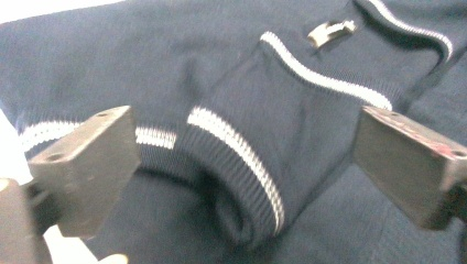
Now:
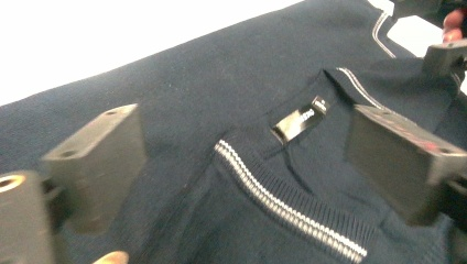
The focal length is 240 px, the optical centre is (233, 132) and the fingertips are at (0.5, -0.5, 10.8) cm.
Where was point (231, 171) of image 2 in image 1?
[274, 56]
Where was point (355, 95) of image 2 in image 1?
[381, 20]
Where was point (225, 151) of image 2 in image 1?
[270, 38]
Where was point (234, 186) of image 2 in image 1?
[277, 63]
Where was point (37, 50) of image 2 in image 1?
out of view
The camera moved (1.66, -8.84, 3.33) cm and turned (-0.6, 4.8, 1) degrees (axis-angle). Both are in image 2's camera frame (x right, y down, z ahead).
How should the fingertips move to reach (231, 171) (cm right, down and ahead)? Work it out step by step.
Match in image 1: (274, 56)
Lens distortion: small
Without the rotation = (274, 56) rotated by (0.6, -4.8, -1) degrees = (252, 54)
Shift in y = 54 - 171 = -117 px
Pixels from centre = 54 - 132 = -78 px
Depth = (focal length * move down - pixels from centre * move ahead) / shift = (240 * (-8.84) - (-78) * 3.33) / (-117) = (-2121.6 - (-259.74)) / (-117) = -1861.86 / (-117) = 15.9 cm
Right of the camera = (x - centre x) * depth / focal length = (231 - 233) * 15.9 / 240 = -0.1 cm
Down from the camera = (y - centre y) * depth / focal length = (171 - 132) * 15.9 / 240 = 2.6 cm
Offset = (right, down, depth) - fingertips = (-0.1, 2.6, 15.9) - (0.5, -0.5, 10.8) = (-0.6, 3.1, 5.1) cm
Between the fingers? no
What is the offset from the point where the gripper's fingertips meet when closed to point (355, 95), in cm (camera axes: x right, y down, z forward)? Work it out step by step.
Match in image 1: (381, 20)
Lens distortion: small
Without the rotation = (381, 20) rotated by (0.6, -4.8, -1) degrees = (353, 20)
Shift in y = 20 - 95 = -75 px
Pixels from centre = 20 - 132 = -112 px
Depth = (focal length * move down - pixels from centre * move ahead) / shift = (240 * (-8.84) - (-112) * 3.33) / (-75) = (-2121.6 - (-372.96)) / (-75) = -1748.64 / (-75) = 23.3 cm
Right of the camera = (x - centre x) * depth / focal length = (355 - 233) * 23.3 / 240 = 11.8 cm
Down from the camera = (y - centre y) * depth / focal length = (95 - 132) * 23.3 / 240 = -3.6 cm
Offset = (right, down, depth) - fingertips = (11.8, -3.6, 23.3) - (0.5, -0.5, 10.8) = (11.3, -3.1, 12.5) cm
Between the fingers? no
